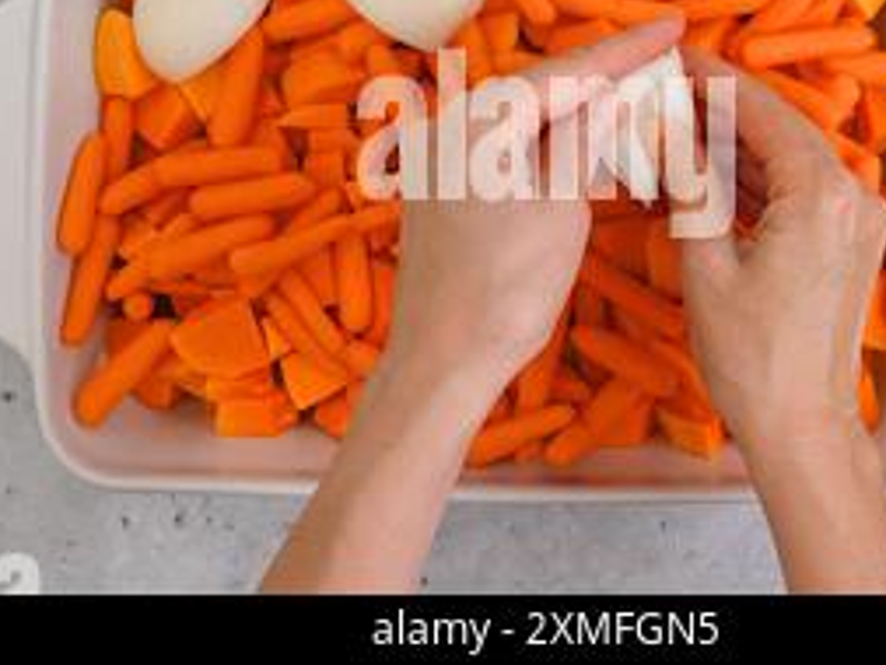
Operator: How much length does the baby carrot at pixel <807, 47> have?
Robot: At its longest, the baby carrot at pixel <807, 47> measures roughly 4.8 centimetres.
